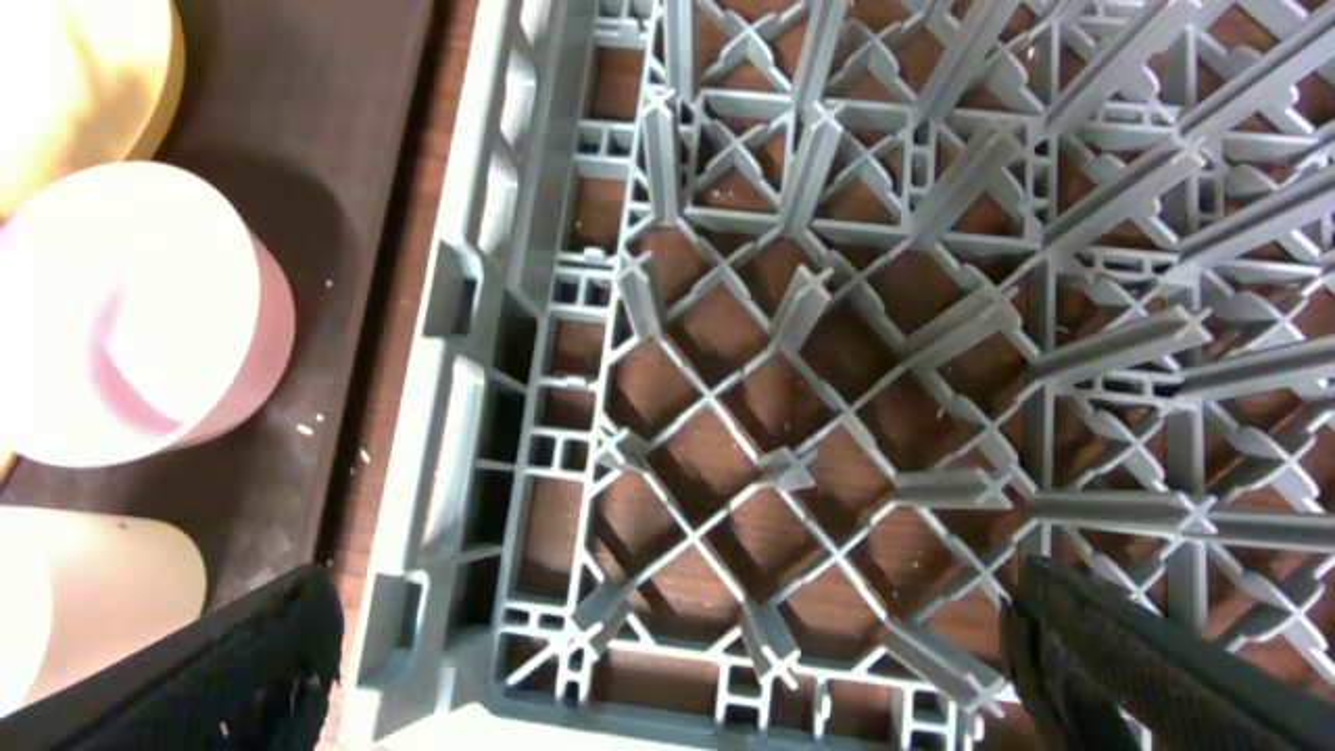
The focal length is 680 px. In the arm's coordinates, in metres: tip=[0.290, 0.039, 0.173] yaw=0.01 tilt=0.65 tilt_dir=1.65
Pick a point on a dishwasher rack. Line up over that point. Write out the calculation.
Dishwasher rack: at (524, 420)
Spot straight below the gripper: (687, 556)
Error right in the image ≈ -0.064 m
Error up in the image ≈ 0.053 m
Image right, in the arm's axes = (cos(yaw), sin(yaw)) = (cos(0.01), sin(0.01)) = (1.000, 0.010)
Image up, in the arm's axes = (-sin(yaw), cos(yaw)) = (-0.010, 1.000)
Move = error right × image right + error up × image up = -0.064 × (1.000, 0.010) + 0.053 × (-0.010, 1.000) = (-0.065, 0.052) m
Goal = tip + move = (0.290, 0.039) + (-0.065, 0.052) = (0.225, 0.091) m
Distance to move = √((-0.065)² + 0.052²) = 0.083 m
Lined up before the move (within 0.02 m)? 0.083 ≥ 0.02, so no
